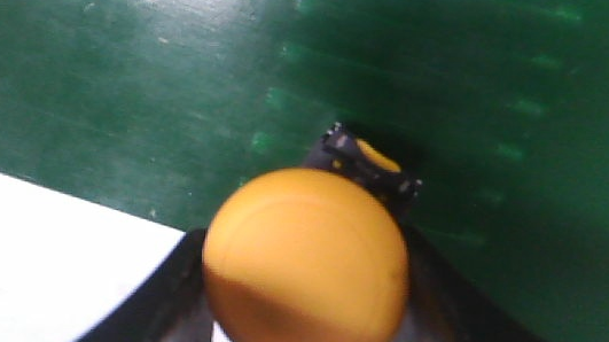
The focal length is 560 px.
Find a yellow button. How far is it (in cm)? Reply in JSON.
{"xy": [305, 259], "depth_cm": 9.8}
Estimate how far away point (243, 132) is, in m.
0.174
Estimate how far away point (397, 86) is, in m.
0.171
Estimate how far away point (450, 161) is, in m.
0.176
